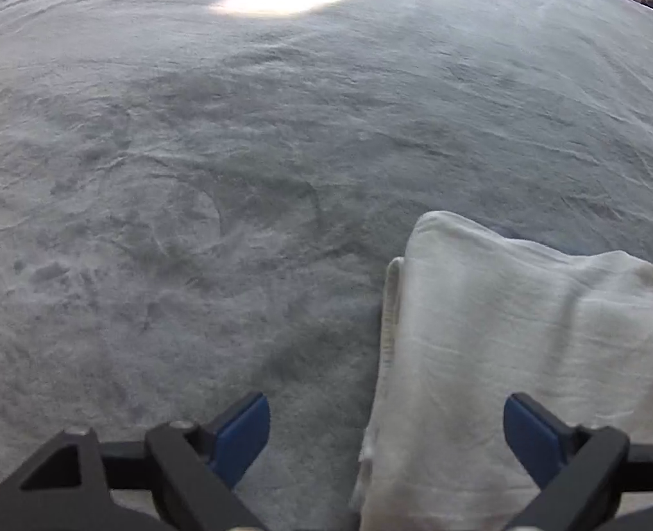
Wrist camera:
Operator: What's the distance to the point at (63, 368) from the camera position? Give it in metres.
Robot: 0.176 metres or so.
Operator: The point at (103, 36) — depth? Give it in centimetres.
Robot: It's about 40.1 centimetres away.
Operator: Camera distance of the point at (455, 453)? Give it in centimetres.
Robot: 15.0 centimetres.
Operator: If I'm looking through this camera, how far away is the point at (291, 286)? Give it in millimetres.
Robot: About 220 millimetres.
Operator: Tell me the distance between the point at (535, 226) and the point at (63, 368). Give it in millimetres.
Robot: About 262 millimetres apart.
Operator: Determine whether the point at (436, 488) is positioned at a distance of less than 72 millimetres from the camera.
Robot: No
